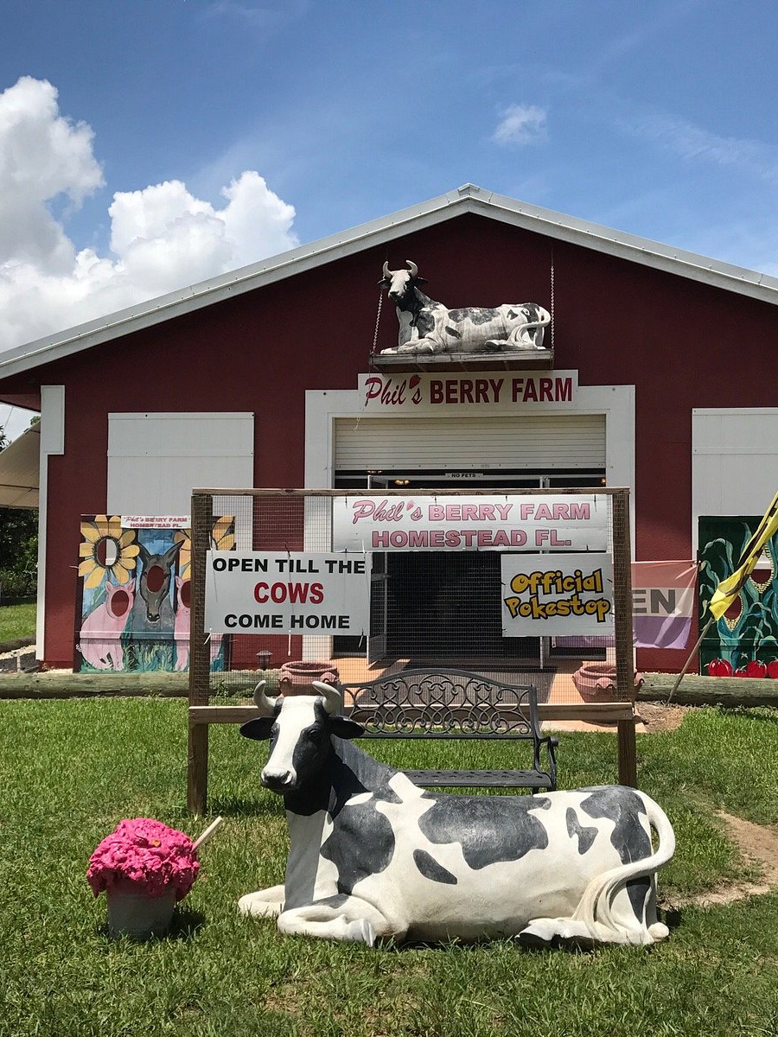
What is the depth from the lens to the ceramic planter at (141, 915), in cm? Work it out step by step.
Opposite edges: (107, 912), (174, 912)
Actual span across the view ≈ 30.1 cm
Apparent span = 174 − 107 = 67 px
Focal length ≈ 930 px
Depth = focal length × actual span ÷ apparent span = 930 × 30.1 ÷ 67 = 417.8 cm
